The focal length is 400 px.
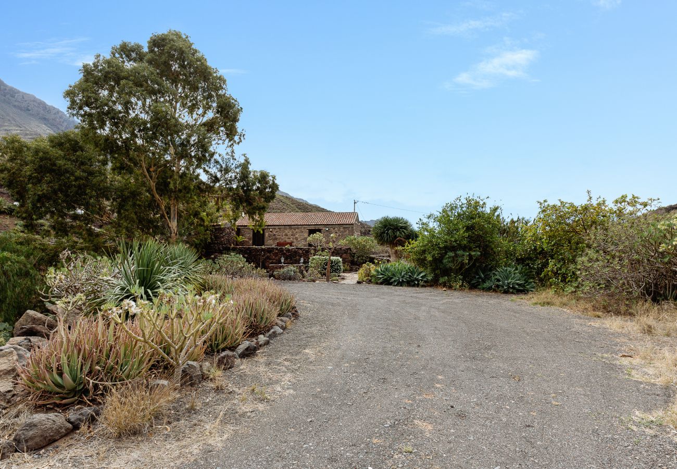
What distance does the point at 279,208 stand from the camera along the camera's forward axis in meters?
45.3

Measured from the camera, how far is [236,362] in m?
5.04

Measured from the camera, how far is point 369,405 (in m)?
3.74

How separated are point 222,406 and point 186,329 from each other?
43.1 inches

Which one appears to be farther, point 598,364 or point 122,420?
point 598,364

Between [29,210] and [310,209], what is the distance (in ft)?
125

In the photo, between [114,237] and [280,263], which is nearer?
[114,237]

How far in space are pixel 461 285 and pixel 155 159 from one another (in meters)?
11.8

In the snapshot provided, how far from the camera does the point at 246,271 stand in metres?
14.4

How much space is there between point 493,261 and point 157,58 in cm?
1452

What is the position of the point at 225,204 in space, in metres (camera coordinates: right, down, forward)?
(-4.81, -1.28, 17.19)

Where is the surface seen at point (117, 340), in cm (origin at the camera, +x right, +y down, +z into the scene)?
(-227, 109, 414)

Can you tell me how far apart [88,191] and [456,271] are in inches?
520

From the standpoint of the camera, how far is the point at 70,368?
366 centimetres

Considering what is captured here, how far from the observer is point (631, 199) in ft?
34.9

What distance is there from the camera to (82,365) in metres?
3.77

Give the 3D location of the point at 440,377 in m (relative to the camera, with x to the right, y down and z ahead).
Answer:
(1.14, 1.60, 4.50)

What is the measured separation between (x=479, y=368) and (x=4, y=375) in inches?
197

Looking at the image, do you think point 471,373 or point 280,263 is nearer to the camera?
point 471,373

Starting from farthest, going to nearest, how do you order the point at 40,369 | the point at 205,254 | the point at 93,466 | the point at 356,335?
1. the point at 205,254
2. the point at 356,335
3. the point at 40,369
4. the point at 93,466

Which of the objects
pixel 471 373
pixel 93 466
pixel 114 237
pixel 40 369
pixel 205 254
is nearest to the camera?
pixel 93 466

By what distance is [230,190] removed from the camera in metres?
16.5

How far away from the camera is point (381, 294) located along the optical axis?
12.1 m
